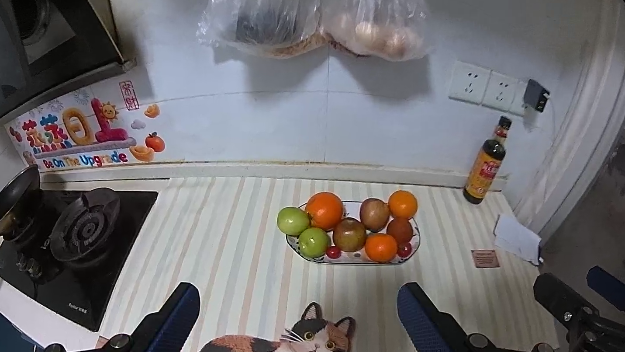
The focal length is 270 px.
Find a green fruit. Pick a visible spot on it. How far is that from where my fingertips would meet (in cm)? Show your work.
Where the fingertips would meet: at (296, 279), depth ~ 13.1 cm
Green fruit: at (291, 221), depth ~ 47.7 cm
Forward = object depth - fingertip depth = 47.7 - 13.1 = 34.6 cm
Right of the fingertips ~ -0.9 cm
Down from the fingertips ~ -1.4 cm
Total distance = sqrt(forward**2 + right**2 + down**2) = sqrt(34.6**2 + (-0.9)**2 + (-1.4)**2) = 34.6 cm
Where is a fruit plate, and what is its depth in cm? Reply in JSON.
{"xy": [350, 258], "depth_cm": 48.7}
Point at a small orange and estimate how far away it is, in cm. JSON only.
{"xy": [403, 203], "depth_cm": 49.7}
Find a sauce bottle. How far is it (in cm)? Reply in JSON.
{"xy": [492, 151], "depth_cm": 47.5}
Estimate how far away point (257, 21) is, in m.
0.300
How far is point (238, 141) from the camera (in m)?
0.598
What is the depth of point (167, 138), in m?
0.598
